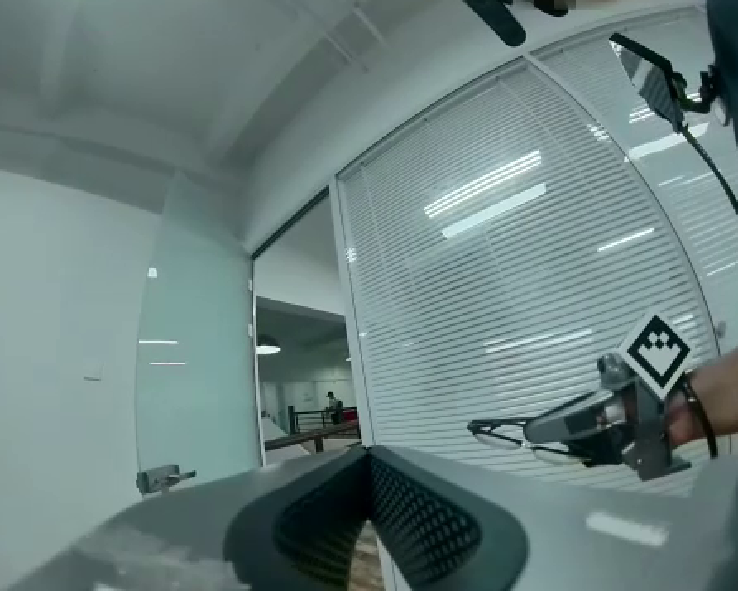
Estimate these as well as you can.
The distance between the lens and pixel 442,212 is 90.9 cm.
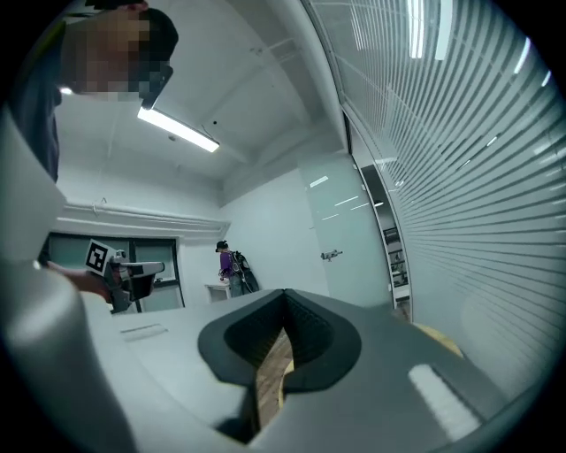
The distance between the lens and pixel 368,211 is 160.9 cm.
